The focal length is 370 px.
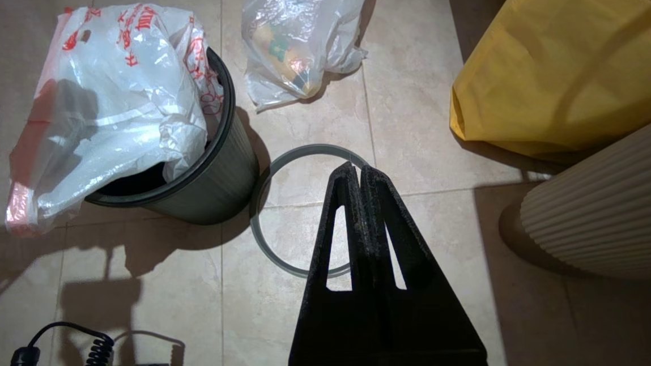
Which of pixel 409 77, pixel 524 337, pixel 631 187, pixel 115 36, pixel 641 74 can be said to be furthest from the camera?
pixel 409 77

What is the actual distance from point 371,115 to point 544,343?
50.4cm

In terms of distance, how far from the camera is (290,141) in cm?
72.6

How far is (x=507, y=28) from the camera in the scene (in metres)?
0.52

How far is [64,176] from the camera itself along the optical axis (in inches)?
16.74

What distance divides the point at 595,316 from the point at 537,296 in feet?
0.32

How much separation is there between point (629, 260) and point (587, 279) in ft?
0.77

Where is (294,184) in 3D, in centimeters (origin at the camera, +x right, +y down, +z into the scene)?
(-5.8, 0.3, 70.2)

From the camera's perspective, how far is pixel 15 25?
821 mm

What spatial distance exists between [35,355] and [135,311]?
224 mm

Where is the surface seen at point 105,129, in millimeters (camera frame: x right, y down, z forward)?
(-283, -69, 475)

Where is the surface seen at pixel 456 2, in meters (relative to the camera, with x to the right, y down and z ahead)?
(0.284, -0.391, 0.790)

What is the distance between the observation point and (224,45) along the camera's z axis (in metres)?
0.79

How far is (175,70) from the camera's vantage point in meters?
0.45

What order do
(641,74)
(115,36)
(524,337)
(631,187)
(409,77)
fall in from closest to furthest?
(631,187), (641,74), (115,36), (524,337), (409,77)

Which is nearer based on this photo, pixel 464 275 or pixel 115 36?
pixel 115 36

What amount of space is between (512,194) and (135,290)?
71.3cm

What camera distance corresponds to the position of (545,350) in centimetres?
58.6

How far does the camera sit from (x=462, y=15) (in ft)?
2.56

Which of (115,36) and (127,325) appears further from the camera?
(127,325)

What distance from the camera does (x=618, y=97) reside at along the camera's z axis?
0.45 metres

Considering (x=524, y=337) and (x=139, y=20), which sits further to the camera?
(x=524, y=337)

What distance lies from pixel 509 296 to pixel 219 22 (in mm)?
792
